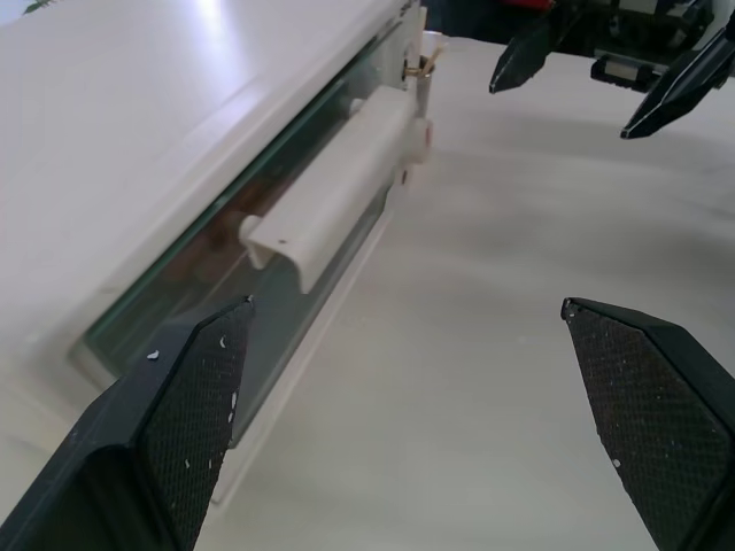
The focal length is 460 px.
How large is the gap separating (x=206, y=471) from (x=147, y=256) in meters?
0.083

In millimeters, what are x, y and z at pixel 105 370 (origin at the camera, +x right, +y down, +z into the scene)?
(-81, 28, 139)

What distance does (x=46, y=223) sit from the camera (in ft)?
0.447

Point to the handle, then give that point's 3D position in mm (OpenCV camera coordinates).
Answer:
[345,189], at (-9, -35, 181)

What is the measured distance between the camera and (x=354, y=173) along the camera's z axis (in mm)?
187

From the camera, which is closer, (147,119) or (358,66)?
(147,119)

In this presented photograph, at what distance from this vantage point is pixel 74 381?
130mm

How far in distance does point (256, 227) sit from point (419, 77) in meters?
0.212

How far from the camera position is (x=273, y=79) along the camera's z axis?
0.193 meters

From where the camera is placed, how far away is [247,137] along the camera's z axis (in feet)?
0.567

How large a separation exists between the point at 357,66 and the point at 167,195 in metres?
0.147

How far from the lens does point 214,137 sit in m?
0.166

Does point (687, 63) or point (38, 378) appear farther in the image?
point (687, 63)

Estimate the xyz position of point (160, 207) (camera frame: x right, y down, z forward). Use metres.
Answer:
(-0.066, -0.023, 0.144)

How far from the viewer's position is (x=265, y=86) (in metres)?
0.189

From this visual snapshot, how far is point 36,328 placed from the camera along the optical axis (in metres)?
0.117

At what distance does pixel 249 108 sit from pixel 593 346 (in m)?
0.150

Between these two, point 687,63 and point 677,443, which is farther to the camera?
point 687,63
